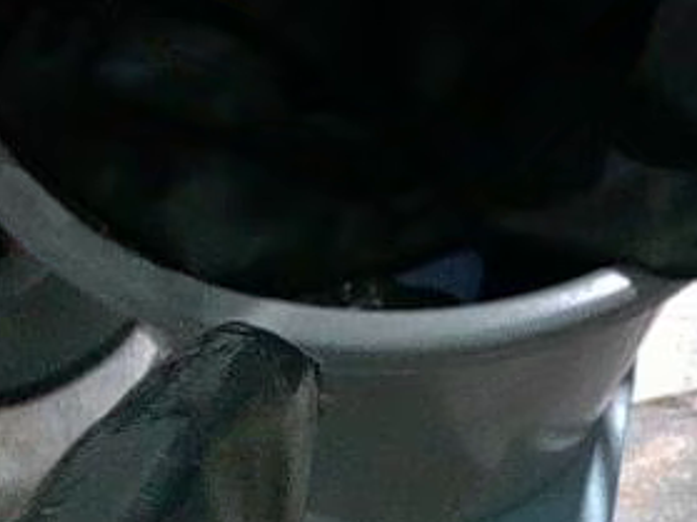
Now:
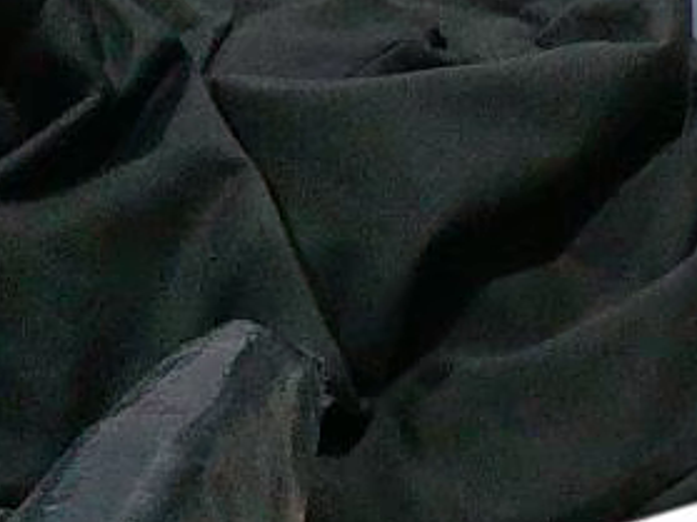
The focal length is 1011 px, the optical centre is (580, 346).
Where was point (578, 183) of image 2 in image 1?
out of view
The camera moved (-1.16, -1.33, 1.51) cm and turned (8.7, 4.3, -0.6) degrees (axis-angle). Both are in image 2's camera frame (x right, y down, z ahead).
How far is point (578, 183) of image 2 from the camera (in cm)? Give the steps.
Same point in image 1: out of view, so can't triangulate
Depth ≈ 31.4 cm
